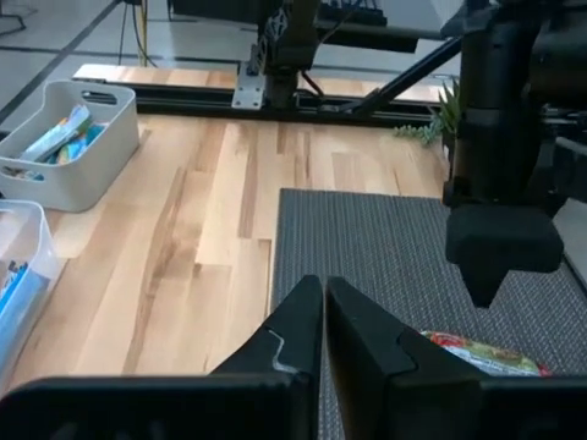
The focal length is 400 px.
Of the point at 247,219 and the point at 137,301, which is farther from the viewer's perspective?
the point at 247,219

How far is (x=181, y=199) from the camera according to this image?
53.2cm

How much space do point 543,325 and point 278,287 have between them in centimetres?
29.1

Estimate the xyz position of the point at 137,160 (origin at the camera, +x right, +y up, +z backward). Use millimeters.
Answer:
(-233, 88, -587)

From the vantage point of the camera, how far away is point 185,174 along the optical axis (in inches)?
22.50

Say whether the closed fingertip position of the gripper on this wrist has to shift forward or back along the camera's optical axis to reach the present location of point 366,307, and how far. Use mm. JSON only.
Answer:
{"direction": "back", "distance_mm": 25}

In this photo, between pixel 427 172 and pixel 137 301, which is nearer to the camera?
pixel 137 301

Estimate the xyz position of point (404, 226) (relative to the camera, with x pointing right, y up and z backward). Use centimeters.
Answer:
(14.5, -0.9, -52.5)

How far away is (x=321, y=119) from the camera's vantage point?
0.691 m

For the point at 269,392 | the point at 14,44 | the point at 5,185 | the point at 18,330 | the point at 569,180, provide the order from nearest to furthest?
the point at 269,392 → the point at 569,180 → the point at 18,330 → the point at 5,185 → the point at 14,44

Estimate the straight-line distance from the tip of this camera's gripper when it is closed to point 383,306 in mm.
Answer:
345

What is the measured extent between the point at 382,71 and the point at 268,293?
2.594 meters

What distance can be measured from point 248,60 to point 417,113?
312 mm

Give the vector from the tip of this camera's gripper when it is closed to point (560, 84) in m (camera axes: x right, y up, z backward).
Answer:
(0.135, 0.093, -0.105)

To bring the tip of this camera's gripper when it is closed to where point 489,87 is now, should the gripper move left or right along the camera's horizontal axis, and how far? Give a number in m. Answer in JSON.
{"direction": "right", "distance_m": 0.117}

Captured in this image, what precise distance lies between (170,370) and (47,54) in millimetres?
3092

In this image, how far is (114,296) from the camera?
0.417 meters

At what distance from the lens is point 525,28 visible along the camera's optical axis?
9.28 inches

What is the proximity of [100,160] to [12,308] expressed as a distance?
8.63 inches

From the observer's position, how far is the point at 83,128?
55.4 centimetres

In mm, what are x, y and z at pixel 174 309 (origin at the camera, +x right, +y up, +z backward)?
(-125, -94, -412)

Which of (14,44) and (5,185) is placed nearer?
(5,185)

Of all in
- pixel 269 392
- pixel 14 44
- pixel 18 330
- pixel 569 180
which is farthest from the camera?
pixel 14 44

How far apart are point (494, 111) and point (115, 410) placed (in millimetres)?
280

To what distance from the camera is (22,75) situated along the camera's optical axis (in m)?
2.461

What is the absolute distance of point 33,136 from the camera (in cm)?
55.3

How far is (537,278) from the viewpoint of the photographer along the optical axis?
477 mm
